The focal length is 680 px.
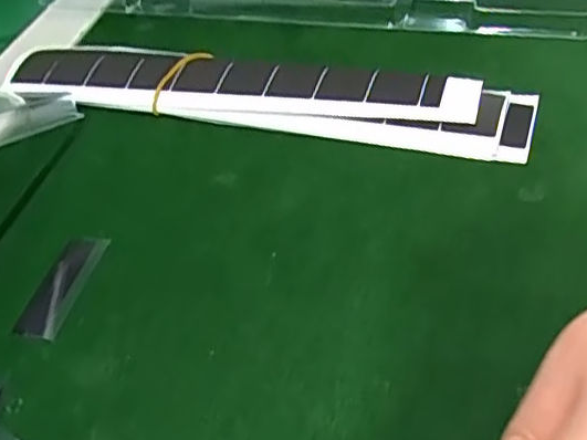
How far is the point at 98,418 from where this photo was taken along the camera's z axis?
0.708ft

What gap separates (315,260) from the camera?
0.255m

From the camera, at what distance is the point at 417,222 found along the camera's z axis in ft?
0.858

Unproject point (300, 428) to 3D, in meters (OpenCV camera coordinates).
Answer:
(0.002, 0.063, 0.204)

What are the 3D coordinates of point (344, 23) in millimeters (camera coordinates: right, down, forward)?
(30, -115, 394)

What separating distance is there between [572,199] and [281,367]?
5.29 inches

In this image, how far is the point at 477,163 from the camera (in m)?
0.287

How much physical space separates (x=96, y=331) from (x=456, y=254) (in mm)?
132

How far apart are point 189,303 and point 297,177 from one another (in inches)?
3.11

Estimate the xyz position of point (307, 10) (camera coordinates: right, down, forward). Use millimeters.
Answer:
(9, -125, 404)

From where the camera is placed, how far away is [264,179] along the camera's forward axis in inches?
11.65

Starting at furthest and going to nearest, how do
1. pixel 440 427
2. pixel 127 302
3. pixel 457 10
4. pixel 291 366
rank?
pixel 457 10 > pixel 127 302 > pixel 291 366 > pixel 440 427

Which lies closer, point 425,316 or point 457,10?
point 425,316

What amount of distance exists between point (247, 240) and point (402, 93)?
0.390ft

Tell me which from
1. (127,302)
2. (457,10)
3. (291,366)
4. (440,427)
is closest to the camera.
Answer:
(440,427)

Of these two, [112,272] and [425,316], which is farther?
[112,272]

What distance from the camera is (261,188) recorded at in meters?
0.292

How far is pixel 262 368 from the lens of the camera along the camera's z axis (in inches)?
8.73

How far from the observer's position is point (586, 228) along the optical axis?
9.95 inches

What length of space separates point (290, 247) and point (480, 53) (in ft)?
0.580

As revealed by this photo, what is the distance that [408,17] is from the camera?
391 mm

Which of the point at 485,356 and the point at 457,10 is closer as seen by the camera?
the point at 485,356

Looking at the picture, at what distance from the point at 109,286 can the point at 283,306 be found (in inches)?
2.68
